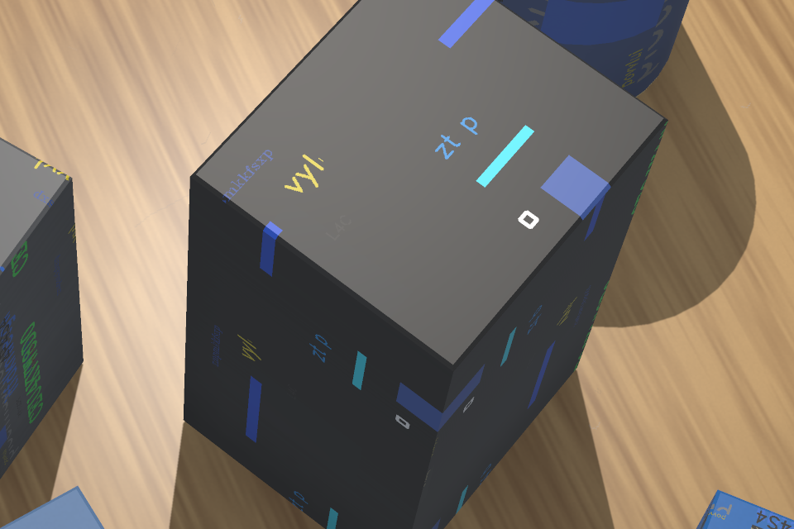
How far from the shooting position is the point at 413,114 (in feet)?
1.668

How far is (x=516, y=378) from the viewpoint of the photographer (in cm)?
55.5

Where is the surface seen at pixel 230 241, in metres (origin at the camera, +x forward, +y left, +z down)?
(0.510, 0.033, -0.005)

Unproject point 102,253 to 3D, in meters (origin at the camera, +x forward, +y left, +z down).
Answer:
(0.628, 0.073, -0.003)

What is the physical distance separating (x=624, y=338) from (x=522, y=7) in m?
0.087

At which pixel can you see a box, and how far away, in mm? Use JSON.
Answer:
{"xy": [405, 256], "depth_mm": 494}

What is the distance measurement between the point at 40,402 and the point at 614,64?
16.3cm

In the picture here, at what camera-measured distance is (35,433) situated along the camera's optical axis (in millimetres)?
606

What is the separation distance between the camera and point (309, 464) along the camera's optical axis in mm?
575

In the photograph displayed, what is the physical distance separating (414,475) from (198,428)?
3.38 inches

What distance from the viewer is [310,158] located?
50.2cm

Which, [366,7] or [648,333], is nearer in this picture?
[366,7]

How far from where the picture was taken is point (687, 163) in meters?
0.654

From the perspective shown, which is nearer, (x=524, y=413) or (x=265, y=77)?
(x=524, y=413)

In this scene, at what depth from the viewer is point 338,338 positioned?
0.510m

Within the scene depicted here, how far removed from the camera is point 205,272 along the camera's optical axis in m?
0.530

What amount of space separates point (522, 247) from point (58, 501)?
0.110m

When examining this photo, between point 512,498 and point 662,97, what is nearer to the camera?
point 512,498
